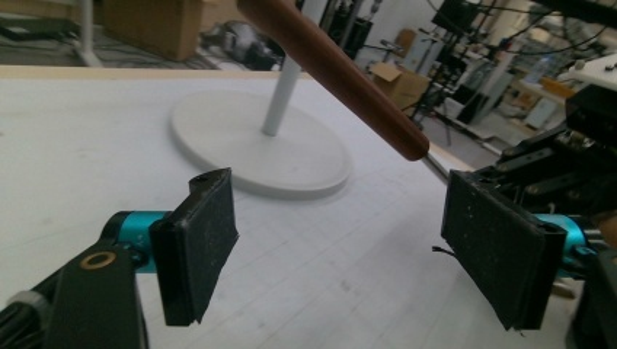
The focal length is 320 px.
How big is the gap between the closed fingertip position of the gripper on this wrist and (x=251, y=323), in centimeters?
11.7

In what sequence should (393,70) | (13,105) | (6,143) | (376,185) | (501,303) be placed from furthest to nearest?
(393,70)
(376,185)
(13,105)
(6,143)
(501,303)

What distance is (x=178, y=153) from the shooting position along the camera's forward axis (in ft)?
0.958

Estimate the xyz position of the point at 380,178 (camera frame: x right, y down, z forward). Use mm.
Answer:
(90, 4, 394)

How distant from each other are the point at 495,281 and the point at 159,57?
238.1 cm

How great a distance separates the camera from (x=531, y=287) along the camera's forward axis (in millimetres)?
66

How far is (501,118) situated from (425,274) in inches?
184.52

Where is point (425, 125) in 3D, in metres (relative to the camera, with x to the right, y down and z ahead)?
(1.117, -0.466, 3.012)

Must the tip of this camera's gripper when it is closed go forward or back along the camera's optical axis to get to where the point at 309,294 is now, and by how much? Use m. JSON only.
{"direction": "forward", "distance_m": 0.104}

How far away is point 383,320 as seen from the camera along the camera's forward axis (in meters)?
0.221

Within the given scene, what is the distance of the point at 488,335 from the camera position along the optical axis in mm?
245

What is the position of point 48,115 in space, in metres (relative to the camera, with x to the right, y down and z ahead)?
(-0.225, -0.051, 0.271)

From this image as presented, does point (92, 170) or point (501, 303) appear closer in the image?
point (501, 303)

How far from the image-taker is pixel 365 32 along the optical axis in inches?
148.71

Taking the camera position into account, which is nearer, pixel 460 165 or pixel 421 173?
pixel 421 173

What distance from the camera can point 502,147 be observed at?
3289 mm

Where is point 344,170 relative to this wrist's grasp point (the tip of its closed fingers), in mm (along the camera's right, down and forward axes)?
(30, -12, 240)

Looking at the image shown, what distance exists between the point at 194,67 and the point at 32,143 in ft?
6.863

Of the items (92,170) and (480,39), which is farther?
(480,39)

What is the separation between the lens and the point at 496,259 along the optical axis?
7.7 centimetres

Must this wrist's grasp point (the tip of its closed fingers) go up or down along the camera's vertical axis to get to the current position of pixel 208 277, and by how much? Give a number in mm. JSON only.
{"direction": "down", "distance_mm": 19}

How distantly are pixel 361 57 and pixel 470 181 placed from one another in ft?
13.928

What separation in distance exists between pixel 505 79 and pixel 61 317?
3.925 m

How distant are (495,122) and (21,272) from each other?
4.540 metres

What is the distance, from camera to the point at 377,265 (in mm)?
265

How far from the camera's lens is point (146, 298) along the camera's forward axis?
17.6cm

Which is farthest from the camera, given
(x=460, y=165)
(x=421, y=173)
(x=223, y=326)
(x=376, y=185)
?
(x=460, y=165)
